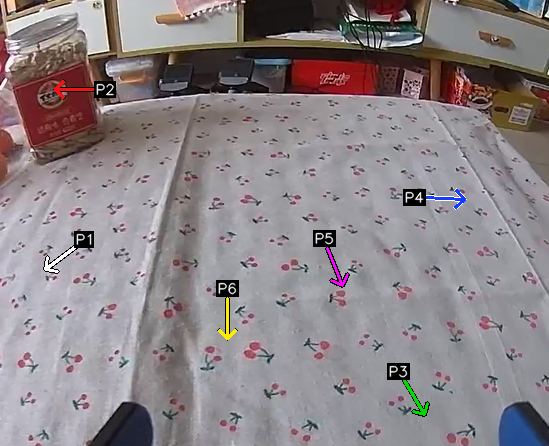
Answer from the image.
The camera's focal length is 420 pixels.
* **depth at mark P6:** 0.25 m
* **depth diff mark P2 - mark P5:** 0.10 m
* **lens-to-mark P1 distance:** 0.29 m
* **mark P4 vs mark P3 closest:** Mark P3
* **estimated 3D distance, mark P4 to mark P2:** 0.43 m
